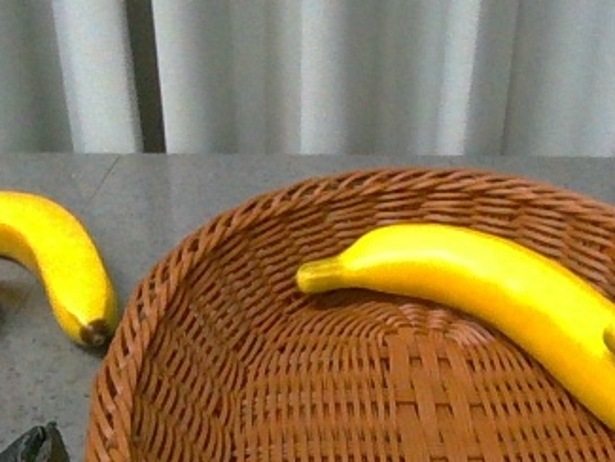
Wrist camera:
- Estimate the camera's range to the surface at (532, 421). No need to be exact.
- The camera is 32 cm from the surface at (532, 421).
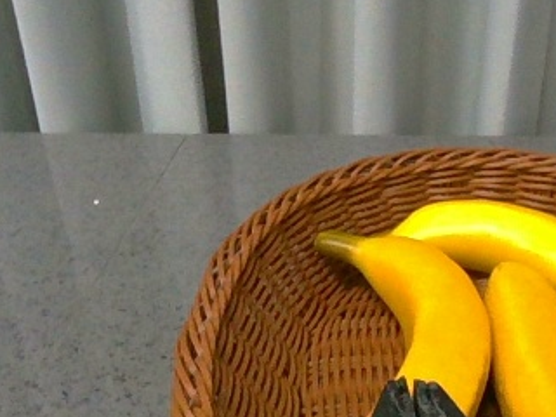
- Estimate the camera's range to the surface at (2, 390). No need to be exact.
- The camera is 34 cm from the surface at (2, 390).
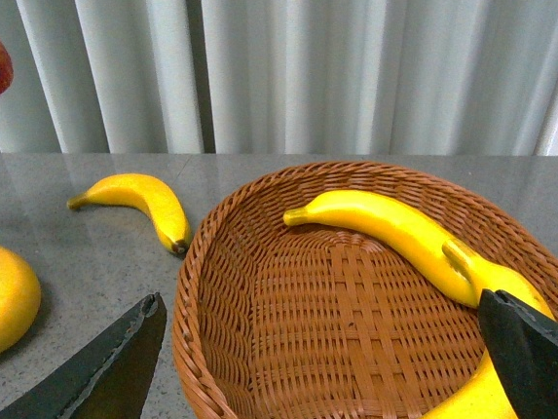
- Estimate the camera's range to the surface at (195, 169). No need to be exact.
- The camera is 57 cm from the surface at (195, 169).
